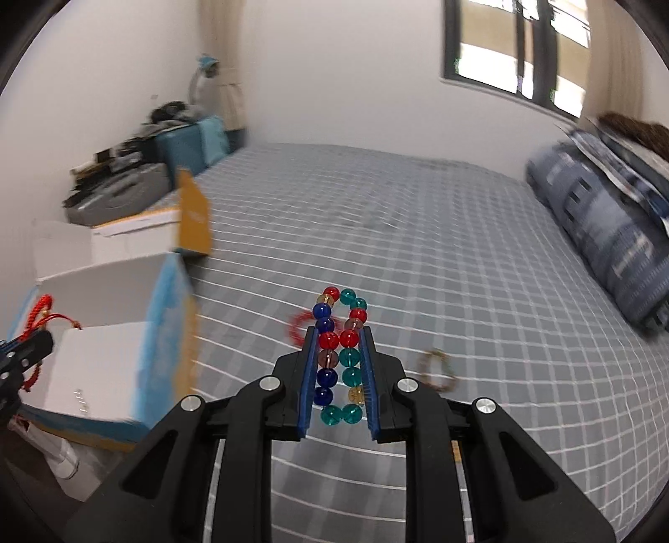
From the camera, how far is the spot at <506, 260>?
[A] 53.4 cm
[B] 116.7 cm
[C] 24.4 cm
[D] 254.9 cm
A
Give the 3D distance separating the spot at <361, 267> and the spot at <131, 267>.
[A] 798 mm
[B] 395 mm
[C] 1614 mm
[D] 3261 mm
B
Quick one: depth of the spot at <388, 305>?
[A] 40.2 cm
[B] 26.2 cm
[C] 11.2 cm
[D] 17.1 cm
A
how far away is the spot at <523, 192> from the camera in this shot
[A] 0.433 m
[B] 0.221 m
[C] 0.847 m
C
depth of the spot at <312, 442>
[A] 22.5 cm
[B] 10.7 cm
A
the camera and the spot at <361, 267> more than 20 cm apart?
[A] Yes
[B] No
A
